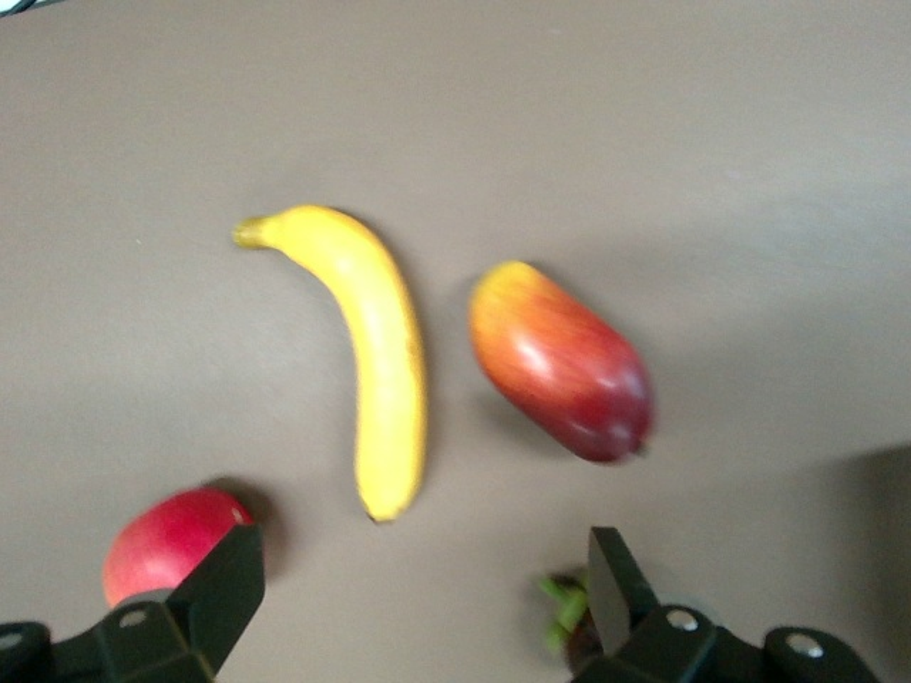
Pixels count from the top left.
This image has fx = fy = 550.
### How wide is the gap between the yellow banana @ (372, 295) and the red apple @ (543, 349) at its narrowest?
approximately 3 centimetres

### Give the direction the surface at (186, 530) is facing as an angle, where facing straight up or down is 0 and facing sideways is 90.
approximately 54°

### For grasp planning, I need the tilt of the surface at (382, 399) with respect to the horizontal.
approximately 5°

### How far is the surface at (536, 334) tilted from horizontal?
approximately 16°

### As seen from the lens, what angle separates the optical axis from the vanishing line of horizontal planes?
approximately 85°

